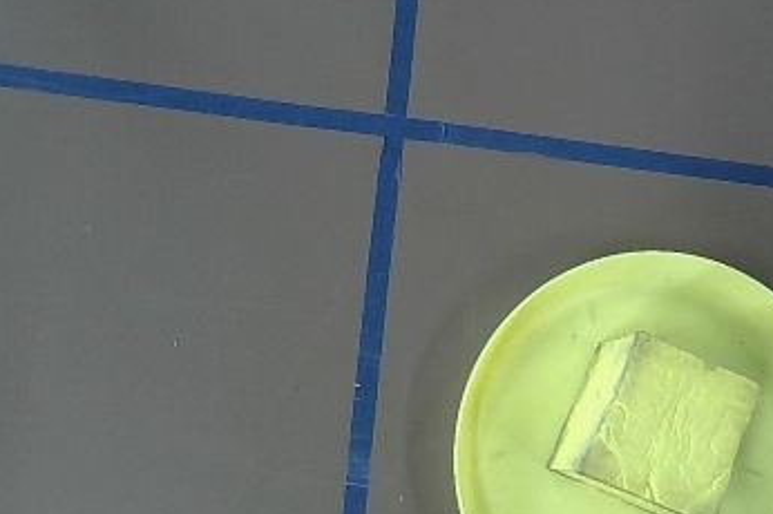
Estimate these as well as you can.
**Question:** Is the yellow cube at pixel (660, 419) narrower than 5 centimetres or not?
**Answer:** no

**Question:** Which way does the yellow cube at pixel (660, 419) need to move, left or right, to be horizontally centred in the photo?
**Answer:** left

